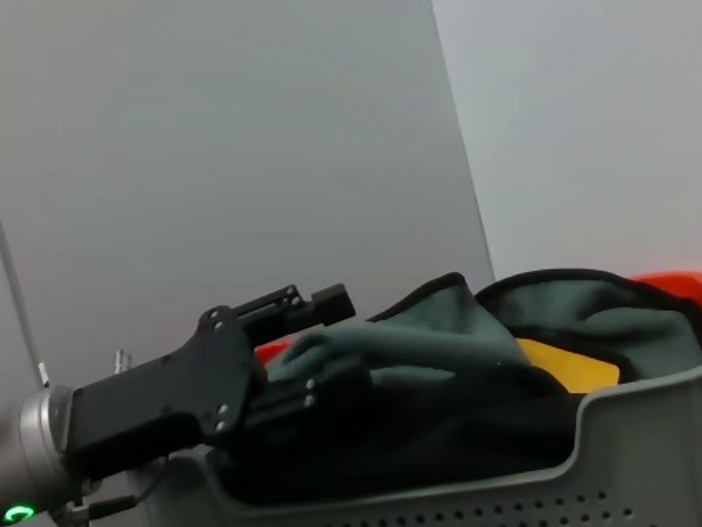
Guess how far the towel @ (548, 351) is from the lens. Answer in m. around 0.66 m
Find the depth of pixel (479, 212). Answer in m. around 0.84 m
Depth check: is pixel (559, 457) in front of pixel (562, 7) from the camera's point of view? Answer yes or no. yes
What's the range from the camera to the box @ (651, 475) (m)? around 0.47 m
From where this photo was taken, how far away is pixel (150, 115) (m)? around 0.75 m
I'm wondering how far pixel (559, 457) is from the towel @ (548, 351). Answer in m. around 0.19 m
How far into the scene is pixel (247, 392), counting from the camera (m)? around 0.47 m
